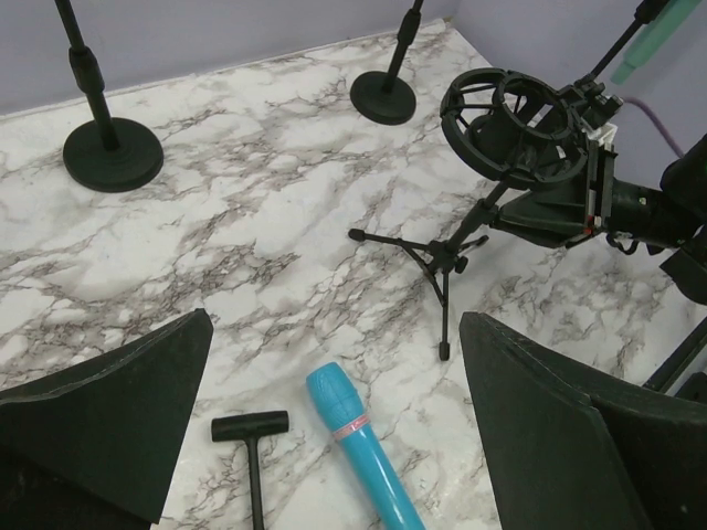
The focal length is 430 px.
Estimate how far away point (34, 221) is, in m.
0.471
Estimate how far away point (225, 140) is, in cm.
58.8
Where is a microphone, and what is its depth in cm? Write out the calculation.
Location: (335, 396)
Opposite edges: (349, 460), (380, 444)
Span in the image = √((380 − 349)² + (460 − 444)²) = 35 px
Physical span ≈ 3.3 cm
Distance from the camera = focal length × physical span / span in the image = 430 × 3.3 / 35 = 40.5 cm
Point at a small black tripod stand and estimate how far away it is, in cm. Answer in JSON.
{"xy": [445, 253], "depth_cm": 50.8}
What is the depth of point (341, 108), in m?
0.671
